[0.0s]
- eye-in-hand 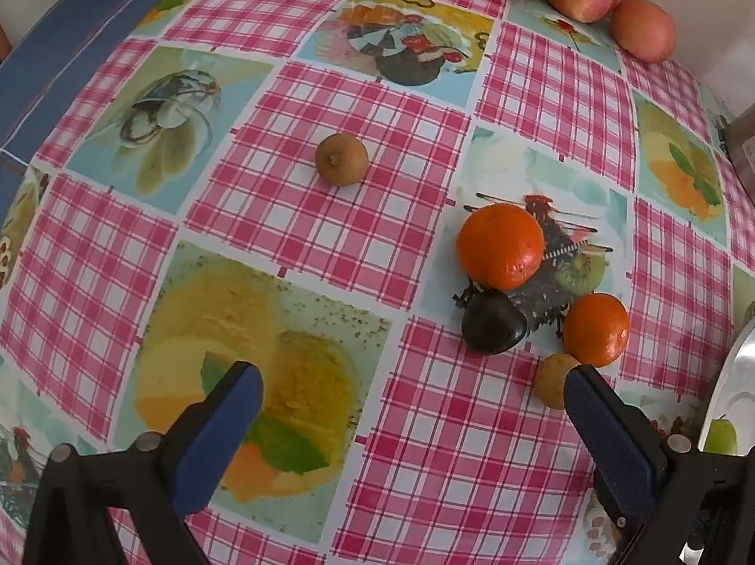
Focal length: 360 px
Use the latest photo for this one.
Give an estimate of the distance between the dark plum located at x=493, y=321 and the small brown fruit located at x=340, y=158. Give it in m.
0.099 metres

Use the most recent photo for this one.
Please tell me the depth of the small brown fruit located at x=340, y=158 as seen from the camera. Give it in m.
0.159 metres

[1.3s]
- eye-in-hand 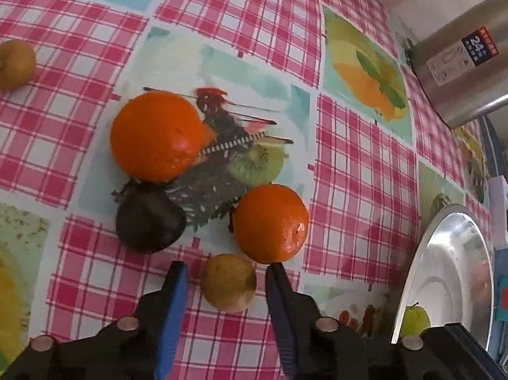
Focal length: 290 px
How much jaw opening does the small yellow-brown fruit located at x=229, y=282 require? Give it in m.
0.024 metres

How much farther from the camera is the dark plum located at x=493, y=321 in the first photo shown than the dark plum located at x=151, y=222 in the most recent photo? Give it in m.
0.041 metres

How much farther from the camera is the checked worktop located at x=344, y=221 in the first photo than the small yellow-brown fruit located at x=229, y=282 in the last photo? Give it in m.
0.057 metres

